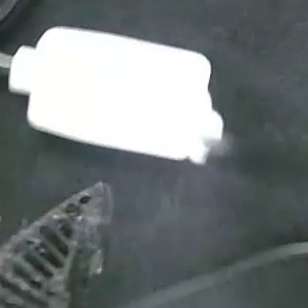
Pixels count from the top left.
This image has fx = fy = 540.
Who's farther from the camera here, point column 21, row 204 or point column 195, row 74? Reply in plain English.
Comparing how far point column 21, row 204 and point column 195, row 74 are from the camera, the farther is point column 21, row 204.
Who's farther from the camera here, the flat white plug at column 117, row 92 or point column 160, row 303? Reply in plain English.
Comparing how far the flat white plug at column 117, row 92 and point column 160, row 303 are from the camera, the farther is point column 160, row 303.
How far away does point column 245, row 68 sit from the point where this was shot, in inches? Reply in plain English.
The distance from the camera to point column 245, row 68 is 6.4 in.
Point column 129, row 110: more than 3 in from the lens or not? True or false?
True
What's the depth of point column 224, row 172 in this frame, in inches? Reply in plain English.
The distance from the camera to point column 224, row 172 is 6.8 in.
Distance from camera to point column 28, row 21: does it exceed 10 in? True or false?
False
